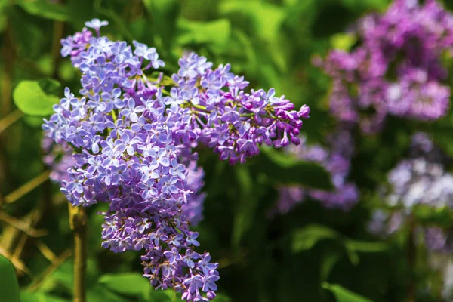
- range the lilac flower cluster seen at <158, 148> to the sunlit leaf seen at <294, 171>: 0.213 m
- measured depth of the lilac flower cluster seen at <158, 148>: 0.474 m
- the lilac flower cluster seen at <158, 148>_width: 0.143 m
